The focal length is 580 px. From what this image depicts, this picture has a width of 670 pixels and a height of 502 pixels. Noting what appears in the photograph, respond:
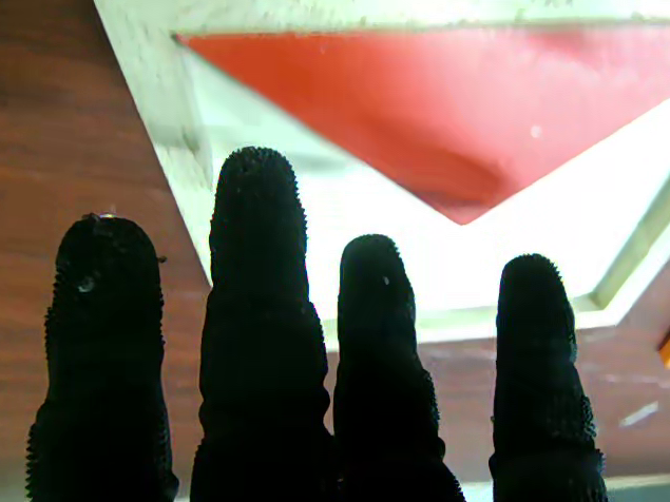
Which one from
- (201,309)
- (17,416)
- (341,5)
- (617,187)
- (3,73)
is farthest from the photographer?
(17,416)

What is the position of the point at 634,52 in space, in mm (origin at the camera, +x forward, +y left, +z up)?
(121, -67, 45)

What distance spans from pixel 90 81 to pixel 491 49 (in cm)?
9.0

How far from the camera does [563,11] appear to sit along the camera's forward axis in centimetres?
11.1

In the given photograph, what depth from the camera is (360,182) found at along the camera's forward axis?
0.159 meters

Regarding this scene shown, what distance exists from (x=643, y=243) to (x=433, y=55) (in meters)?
0.121

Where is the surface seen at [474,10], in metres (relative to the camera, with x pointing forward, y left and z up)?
(0.111, -0.028, 0.048)

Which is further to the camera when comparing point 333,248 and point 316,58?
point 333,248

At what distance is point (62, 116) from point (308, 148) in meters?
0.058

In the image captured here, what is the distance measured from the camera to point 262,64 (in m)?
0.121

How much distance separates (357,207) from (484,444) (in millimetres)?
336

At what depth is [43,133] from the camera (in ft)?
0.490

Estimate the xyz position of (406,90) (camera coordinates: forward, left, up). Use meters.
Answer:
(0.128, -0.016, 0.036)

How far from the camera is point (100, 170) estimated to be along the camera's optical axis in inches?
6.34

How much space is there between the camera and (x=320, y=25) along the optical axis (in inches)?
4.46

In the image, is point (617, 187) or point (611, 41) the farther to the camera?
point (617, 187)

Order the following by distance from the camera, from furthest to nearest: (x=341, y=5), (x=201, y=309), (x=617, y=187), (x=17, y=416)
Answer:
1. (x=17, y=416)
2. (x=201, y=309)
3. (x=617, y=187)
4. (x=341, y=5)

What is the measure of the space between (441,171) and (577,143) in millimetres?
37

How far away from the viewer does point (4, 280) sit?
0.203 m

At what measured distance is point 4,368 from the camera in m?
0.257

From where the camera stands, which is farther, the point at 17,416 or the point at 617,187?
the point at 17,416

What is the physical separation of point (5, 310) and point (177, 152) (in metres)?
0.119

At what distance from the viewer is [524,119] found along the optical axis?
137 mm
